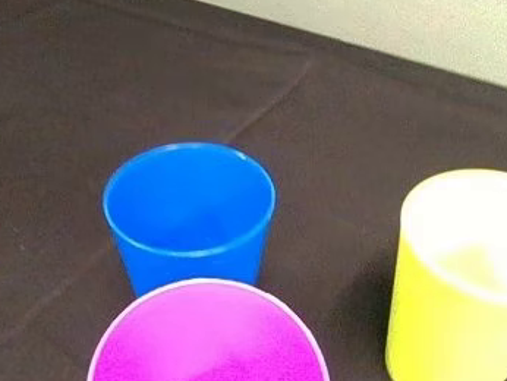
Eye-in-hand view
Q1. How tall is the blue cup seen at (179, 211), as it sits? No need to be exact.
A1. It's 0.08 m tall.

